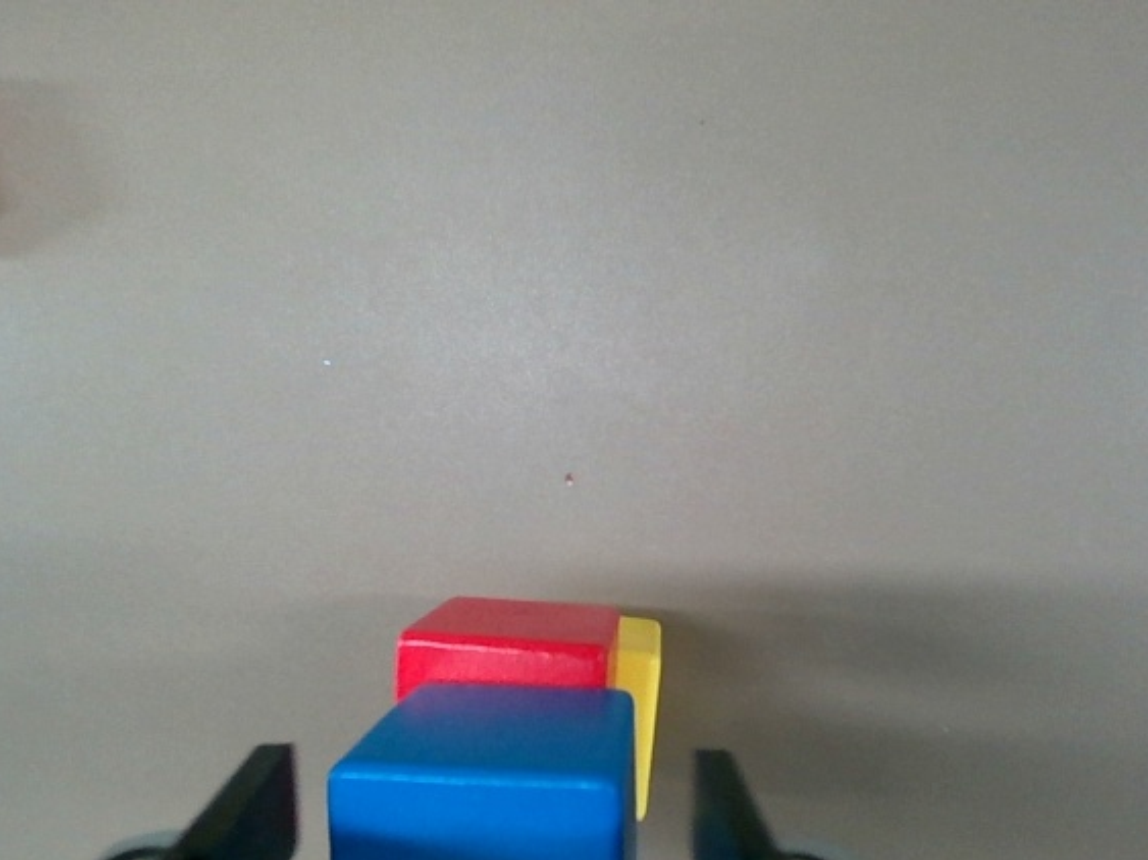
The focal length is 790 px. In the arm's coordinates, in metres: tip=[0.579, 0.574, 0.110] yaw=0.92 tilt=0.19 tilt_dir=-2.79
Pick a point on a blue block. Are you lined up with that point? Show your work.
Blue block: at (484, 836)
Going straight down, the gripper lands at: (501, 779)
Offset right in the image ~ 0.005 m, after correcting for the viewing angle (in raw pixels, the point is left of the landing spot)
Offset up in the image ~ 0.005 m, after correcting for the viewing angle (in raw pixels, the point is below the landing spot)
Image right, in the arm's axes = (cos(yaw), sin(yaw)) = (cos(0.92), sin(0.92)) = (0.606, 0.796)
Image up, in the arm's axes = (-sin(yaw), cos(yaw)) = (-0.796, 0.606)
Move = offset right * image right + offset up * image up = 0.005 * (0.606, 0.796) + 0.005 * (-0.796, 0.606) = (-0.001, 0.007) m
New position = tip + move = (0.579, 0.574) + (-0.001, 0.007) = (0.578, 0.581) m
Distance to move = sqrt((-0.001)**2 + 0.007**2) = 0.007 m
Lined up (within 0.02 m)? 0.007 < 0.02, so yes
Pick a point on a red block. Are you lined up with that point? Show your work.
Red block: at (504, 647)
Going straight down, the gripper lands at: (501, 779)
Offset right in the image ~ -0.002 m
Offset up in the image ~ 0.025 m
Image right, in the arm's axes = (cos(yaw), sin(yaw)) = (cos(0.92), sin(0.92)) = (0.606, 0.796)
Image up, in the arm's axes = (-sin(yaw), cos(yaw)) = (-0.796, 0.606)
Move = offset right * image right + offset up * image up = -0.002 * (0.606, 0.796) + 0.025 * (-0.796, 0.606) = (-0.021, 0.014) m
New position = tip + move = (0.579, 0.574) + (-0.021, 0.014) = (0.558, 0.588) m
Distance to move = sqrt((-0.021)**2 + 0.014**2) = 0.025 m
Lined up (within 0.02 m)? 0.025 >= 0.02, so no
